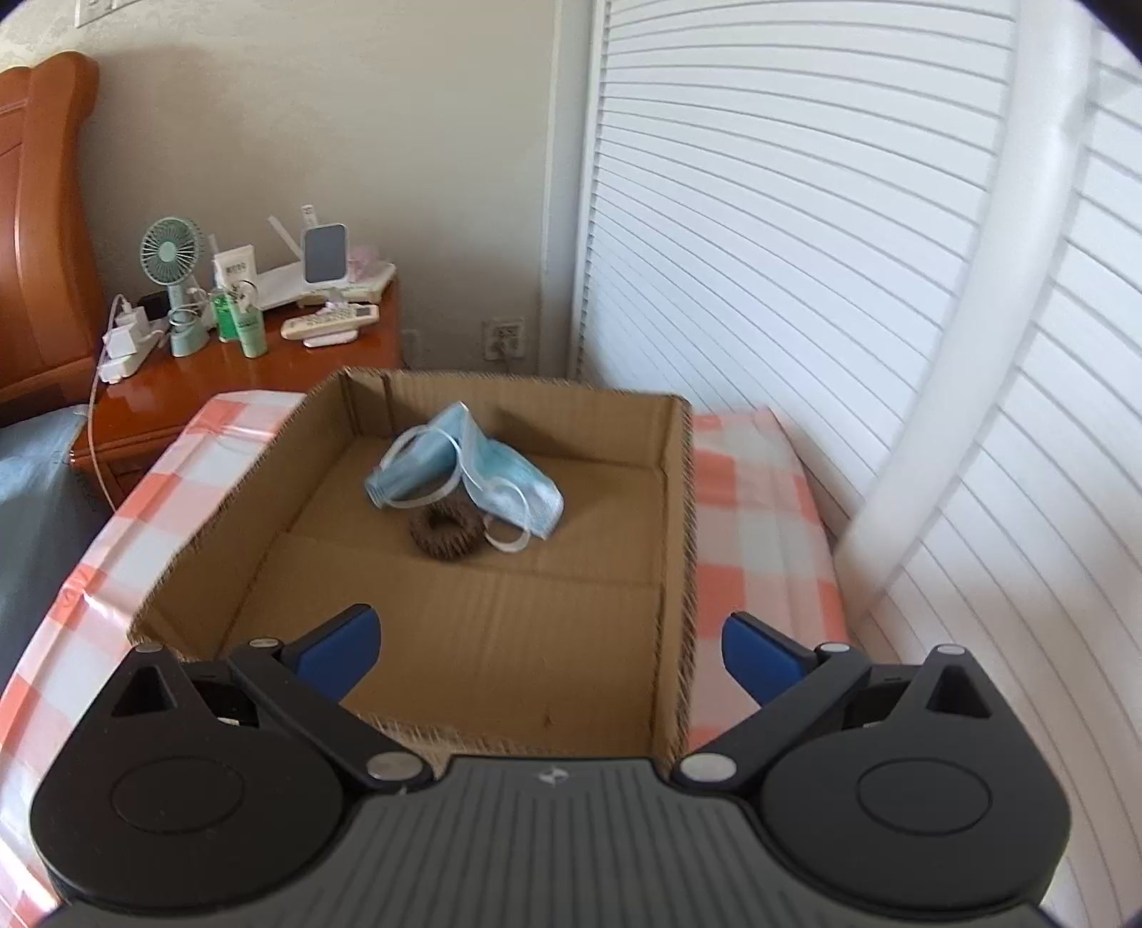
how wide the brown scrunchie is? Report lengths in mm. roughly 42mm
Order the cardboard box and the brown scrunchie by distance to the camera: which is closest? the cardboard box
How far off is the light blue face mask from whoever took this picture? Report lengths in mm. roughly 337mm
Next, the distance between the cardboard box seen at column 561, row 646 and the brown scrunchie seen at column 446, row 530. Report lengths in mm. roughly 102mm
